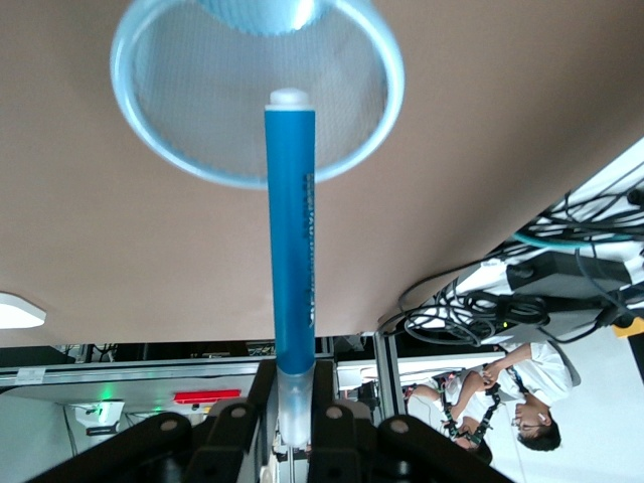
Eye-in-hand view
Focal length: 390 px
Does the point at (102, 117) sit beyond the 16 in mark from the camera?
1) No 2) Yes
1
Can you tell how far the blue marker near (291, 252) is from the camera?
1) 4.8 in 2) 10.6 in 3) 15.8 in 4) 7.1 in
1
The point at (522, 215) farther than the point at (277, 238) by?
1) 3.8 in 2) 5.5 in 3) 11.5 in 4) 8.0 in
3
